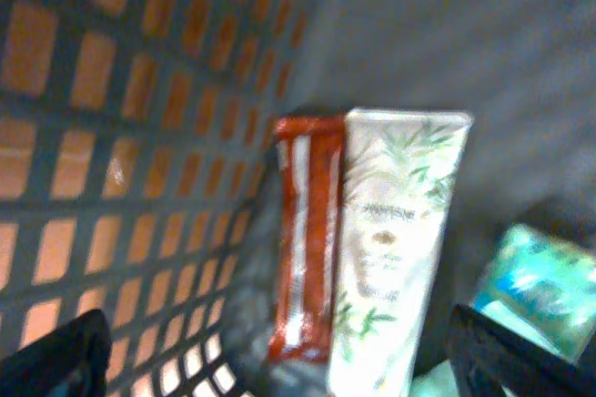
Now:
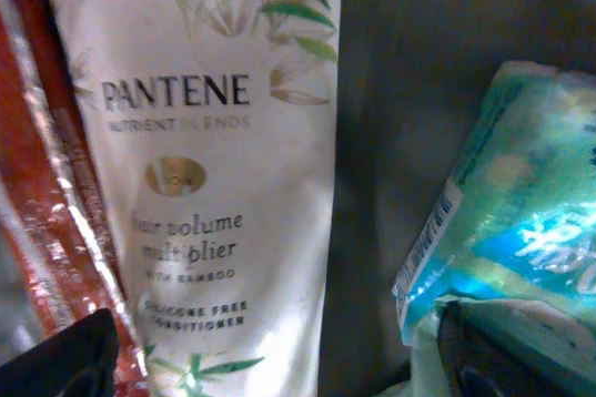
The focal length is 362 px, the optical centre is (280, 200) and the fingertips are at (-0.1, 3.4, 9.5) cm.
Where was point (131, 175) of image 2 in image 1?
[365, 235]
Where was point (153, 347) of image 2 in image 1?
[354, 304]
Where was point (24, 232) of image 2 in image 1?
[302, 252]
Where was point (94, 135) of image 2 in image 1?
[352, 221]
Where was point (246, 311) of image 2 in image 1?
[398, 295]
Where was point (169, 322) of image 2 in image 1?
[364, 293]
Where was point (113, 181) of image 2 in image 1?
[354, 236]
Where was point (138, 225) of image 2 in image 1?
[363, 253]
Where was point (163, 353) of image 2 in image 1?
[359, 308]
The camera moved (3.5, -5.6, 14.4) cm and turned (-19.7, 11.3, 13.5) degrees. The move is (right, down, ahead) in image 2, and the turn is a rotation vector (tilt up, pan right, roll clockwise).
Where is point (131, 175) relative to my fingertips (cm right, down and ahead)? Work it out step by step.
In image 1: (365, 235)
Lens distortion: small
With the camera's turn undone = (365, 235) rotated by (19.7, -11.3, -13.5) degrees = (285, 97)
Shift in x = 285 - 131 = 154 px
Pixels from centre = 285 - 280 = 5 px
Depth = (focal length × move right - pixels from centre × move ahead) / shift = (362 × 3.5 - 5 × 14.4) / 154 = (1267 - 72) / 154 = 1195 / 154 = 7.8 cm
Right of the camera = (x - centre x) × depth / focal length = (131 - 280) × 7.8 / 362 = -3.2 cm
Down from the camera = (y - centre y) × depth / focal length = (175 - 200) × 7.8 / 362 = -0.5 cm
From the fingertips = (right, down, depth) - fingertips = (-3.2, -0.5, 7.8) - (-0.1, 3.4, 9.5) = (-3.1, -3.9, -1.7) cm
Between the fingers? no
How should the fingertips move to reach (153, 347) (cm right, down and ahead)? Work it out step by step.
In image 1: (354, 304)
Lens distortion: small
With the camera's turn undone = (354, 304) rotated by (19.7, -11.3, -13.5) degrees = (287, 166)
Shift in y = 166 - 347 = -181 px
Pixels from centre = 166 - 200 = -34 px
Depth = (focal length × move down - pixels from centre × move ahead) / shift = (362 × (-5.6) - (-34) × 14.4) / (-181) = (-2027.2 - (-489.6)) / (-181) = -1537.6 / (-181) = 8.5 cm
Right of the camera = (x - centre x) × depth / focal length = (153 - 280) × 8.5 / 362 = -3.0 cm
Down from the camera = (y - centre y) × depth / focal length = (347 - 200) × 8.5 / 362 = 3.5 cm
From the fingertips = (right, down, depth) - fingertips = (-3.0, 3.5, 8.5) - (-0.1, 3.4, 9.5) = (-2.9, 0.1, -1.0) cm
Between the fingers? maybe
